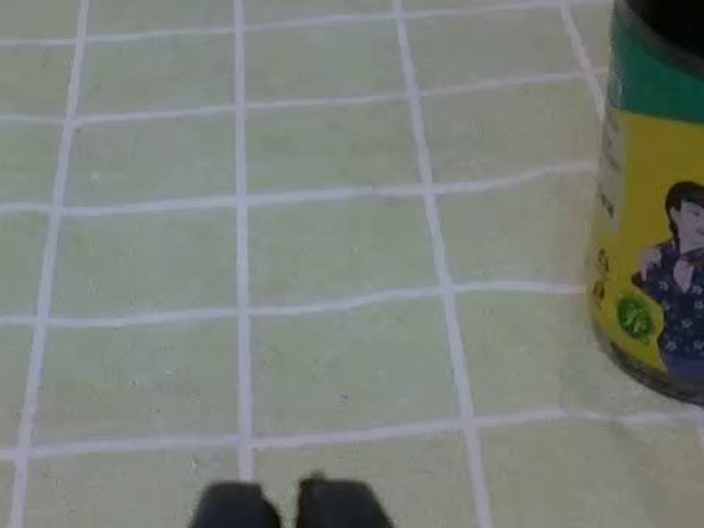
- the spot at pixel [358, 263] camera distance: 13.4 in
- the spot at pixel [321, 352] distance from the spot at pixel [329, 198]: 2.1 in
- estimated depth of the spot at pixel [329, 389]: 12.3 in
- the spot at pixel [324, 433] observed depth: 11.9 in
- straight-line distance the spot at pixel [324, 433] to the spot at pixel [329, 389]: 0.5 in
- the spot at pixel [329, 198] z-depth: 14.1 in
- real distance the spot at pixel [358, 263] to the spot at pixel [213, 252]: 1.4 in
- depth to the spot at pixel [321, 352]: 12.6 in
